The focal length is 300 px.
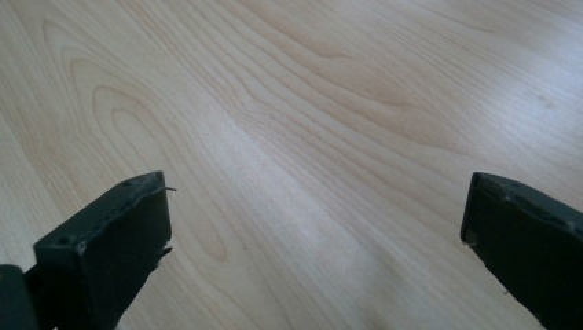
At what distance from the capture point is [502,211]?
0.245 ft

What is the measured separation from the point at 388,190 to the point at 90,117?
16.1 centimetres

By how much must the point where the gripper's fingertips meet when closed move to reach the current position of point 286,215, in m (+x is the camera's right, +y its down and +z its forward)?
(-0.011, 0.014, 0.025)

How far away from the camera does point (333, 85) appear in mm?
176

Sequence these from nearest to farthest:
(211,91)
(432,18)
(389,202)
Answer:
(389,202), (211,91), (432,18)

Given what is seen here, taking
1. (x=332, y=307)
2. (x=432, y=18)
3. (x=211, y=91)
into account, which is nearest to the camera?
(x=332, y=307)

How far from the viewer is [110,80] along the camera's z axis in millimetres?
172

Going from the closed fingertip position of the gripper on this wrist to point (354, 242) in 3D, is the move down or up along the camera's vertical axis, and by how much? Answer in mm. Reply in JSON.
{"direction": "down", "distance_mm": 26}

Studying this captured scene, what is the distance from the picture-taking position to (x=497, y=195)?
7.6 centimetres

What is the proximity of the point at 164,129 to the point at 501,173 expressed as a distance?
177mm

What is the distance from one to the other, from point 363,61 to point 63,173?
17.6 centimetres

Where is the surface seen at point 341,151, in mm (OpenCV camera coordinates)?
(27, -7, 154)

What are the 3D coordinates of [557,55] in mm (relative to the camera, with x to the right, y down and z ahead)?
(177, -73, 196)

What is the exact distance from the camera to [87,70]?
175 mm

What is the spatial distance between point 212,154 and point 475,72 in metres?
0.168

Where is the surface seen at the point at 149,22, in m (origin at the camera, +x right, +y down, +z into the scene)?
(-0.094, -0.095, 0.197)

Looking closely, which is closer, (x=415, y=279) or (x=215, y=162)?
(x=415, y=279)

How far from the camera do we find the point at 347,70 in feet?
0.597

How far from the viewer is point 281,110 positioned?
166 mm

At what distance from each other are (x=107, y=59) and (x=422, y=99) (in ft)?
0.623

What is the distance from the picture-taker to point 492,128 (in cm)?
16.6

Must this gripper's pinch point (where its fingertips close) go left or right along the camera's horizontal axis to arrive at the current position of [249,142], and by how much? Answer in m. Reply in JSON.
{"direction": "left", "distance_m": 0.030}

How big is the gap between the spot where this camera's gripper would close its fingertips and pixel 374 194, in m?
0.045

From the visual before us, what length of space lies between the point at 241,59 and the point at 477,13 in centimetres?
17.5

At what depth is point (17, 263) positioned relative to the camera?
4.65 inches

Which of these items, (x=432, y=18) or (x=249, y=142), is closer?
(x=249, y=142)

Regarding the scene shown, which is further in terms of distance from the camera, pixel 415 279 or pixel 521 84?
pixel 521 84
